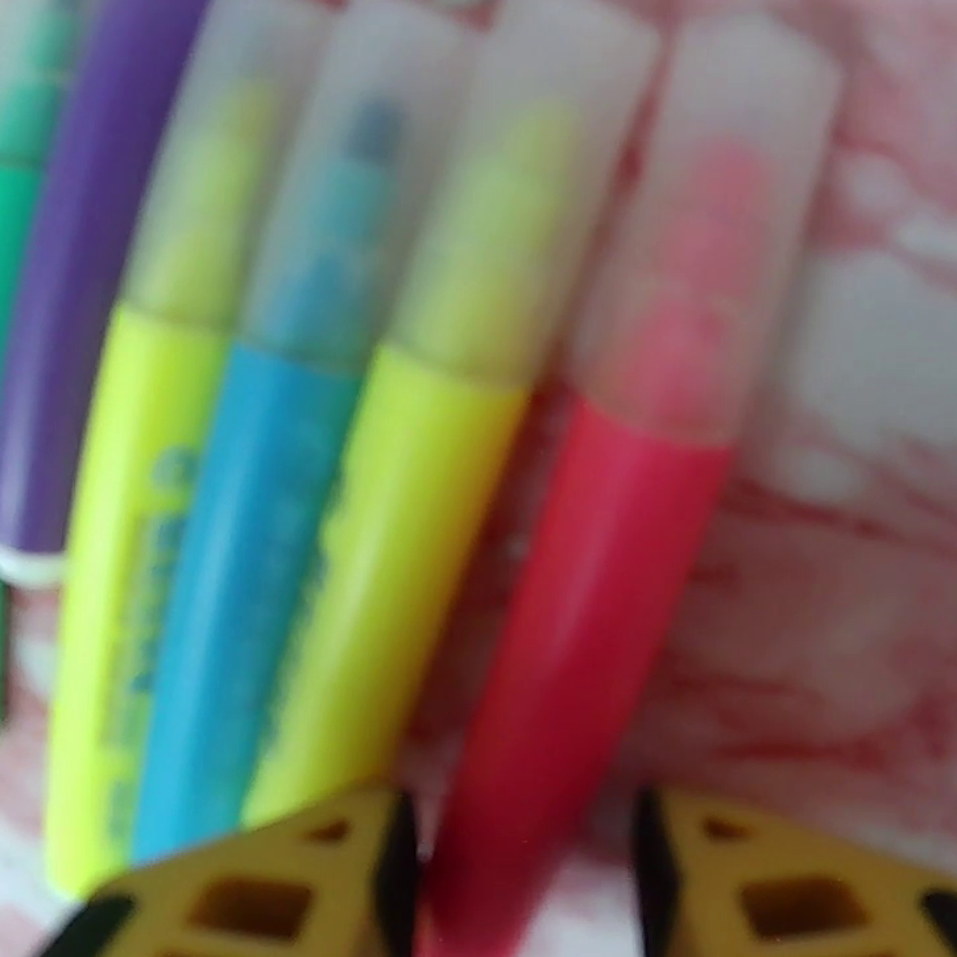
Q1. Suppose the gripper picks items starting from the bottom of the frame and working up. Which of the pink marker at (595, 603) or the pen caps at (355, 160) does it pick second?
A1. the pen caps

Q2. If the pink marker at (595, 603) shifted slightly right in the frame, would the horizontal distance between the pink marker at (595, 603) and the pen caps at (355, 160) shrink?
A2. no

Q3. Suppose something hits the pink marker at (595, 603) on the side next to the pen caps at (355, 160). Does the pink marker at (595, 603) move left or right in the image?
A3. right

